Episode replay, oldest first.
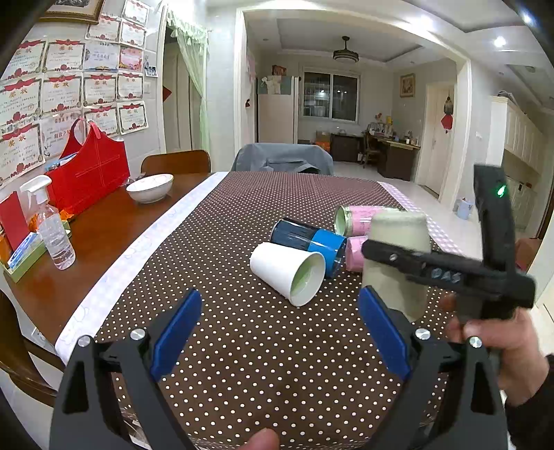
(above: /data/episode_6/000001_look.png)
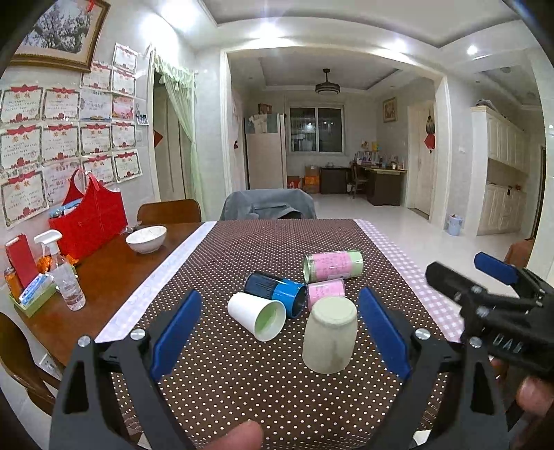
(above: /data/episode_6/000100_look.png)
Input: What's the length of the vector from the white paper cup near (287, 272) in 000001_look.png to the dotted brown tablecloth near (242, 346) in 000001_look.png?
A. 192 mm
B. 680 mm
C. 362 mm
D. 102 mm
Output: D.
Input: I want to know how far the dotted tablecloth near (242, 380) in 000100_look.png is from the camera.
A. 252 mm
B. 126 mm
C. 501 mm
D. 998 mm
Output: A.
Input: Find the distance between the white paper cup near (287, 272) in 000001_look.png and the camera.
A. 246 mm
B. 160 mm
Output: A.
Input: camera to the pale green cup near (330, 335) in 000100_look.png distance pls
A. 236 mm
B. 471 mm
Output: A.
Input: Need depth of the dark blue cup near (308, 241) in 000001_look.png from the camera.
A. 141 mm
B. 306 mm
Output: B.
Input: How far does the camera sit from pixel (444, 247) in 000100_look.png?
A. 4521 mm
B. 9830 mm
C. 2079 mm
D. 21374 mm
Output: C.
